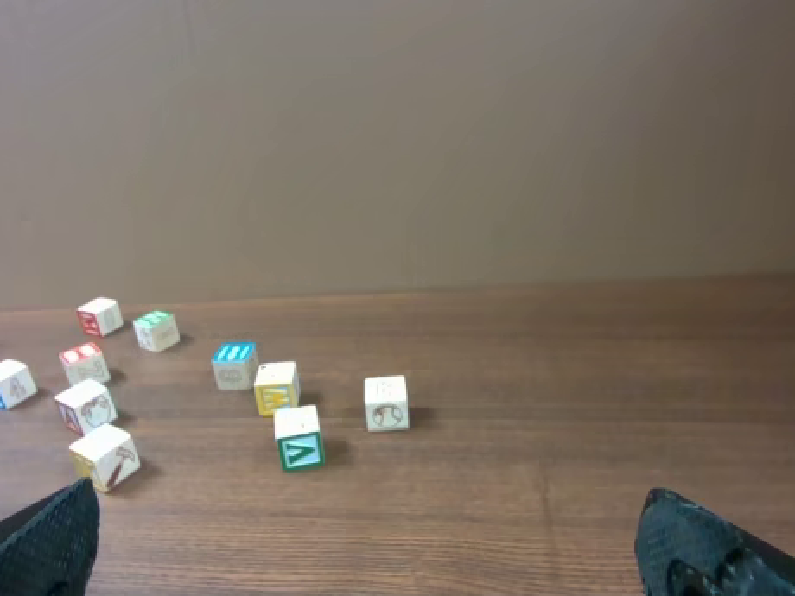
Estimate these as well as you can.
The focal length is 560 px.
When the green-faced cube seen at (x=298, y=437) is moved to the small wooden cube seen at (x=102, y=451), does it go right or left in the photo?
left

Determine whether a 7 in forward translation of the gripper moves the fingertips beyond the point level with the small wooden cube seen at (x=102, y=451).
no

